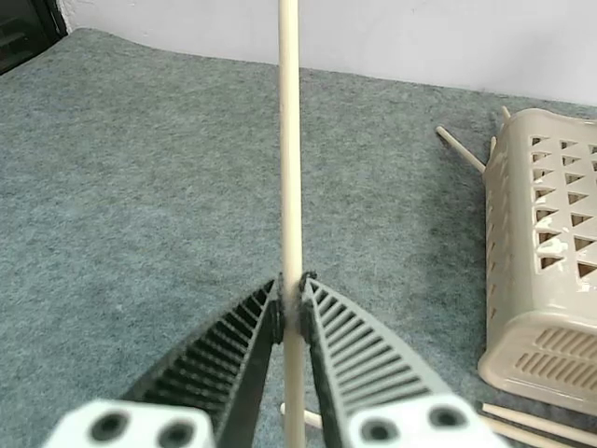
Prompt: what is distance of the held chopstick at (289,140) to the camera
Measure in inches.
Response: 5.0 in

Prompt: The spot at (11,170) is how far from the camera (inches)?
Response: 14.1 in

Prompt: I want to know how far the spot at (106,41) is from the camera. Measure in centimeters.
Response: 52.9 cm

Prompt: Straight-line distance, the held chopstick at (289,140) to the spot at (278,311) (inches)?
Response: 2.1 in

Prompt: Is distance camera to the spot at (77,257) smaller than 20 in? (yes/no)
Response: yes

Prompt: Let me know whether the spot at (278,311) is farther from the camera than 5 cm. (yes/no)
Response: yes

